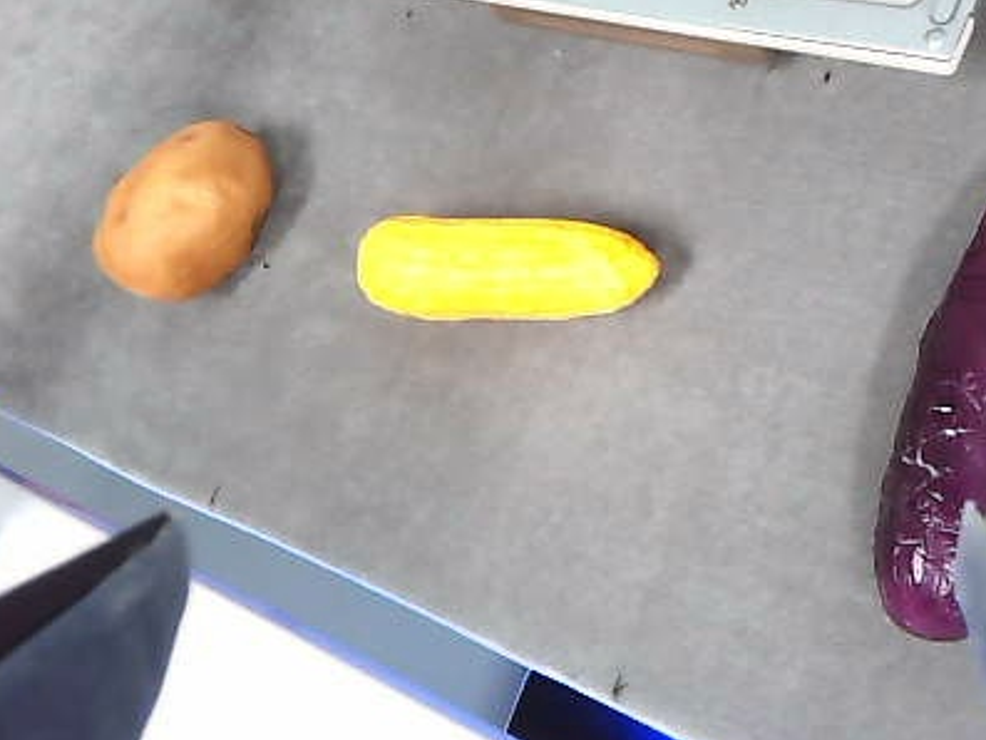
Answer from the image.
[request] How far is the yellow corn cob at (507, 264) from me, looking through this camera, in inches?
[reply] 17.4 in
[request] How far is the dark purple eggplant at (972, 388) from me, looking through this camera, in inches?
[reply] 14.0 in
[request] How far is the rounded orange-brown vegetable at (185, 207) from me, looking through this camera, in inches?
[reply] 20.0 in
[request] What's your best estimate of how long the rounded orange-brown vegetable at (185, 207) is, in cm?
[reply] 9.5 cm
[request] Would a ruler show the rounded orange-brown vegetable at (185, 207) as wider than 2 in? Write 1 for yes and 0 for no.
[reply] 1
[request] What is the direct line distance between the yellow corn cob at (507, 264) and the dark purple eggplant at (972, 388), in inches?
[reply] 7.1 in
